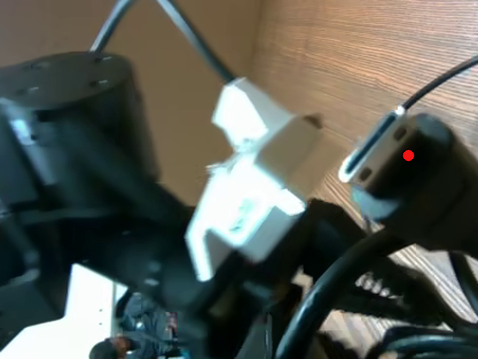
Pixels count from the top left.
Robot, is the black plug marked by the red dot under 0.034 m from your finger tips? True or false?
False.
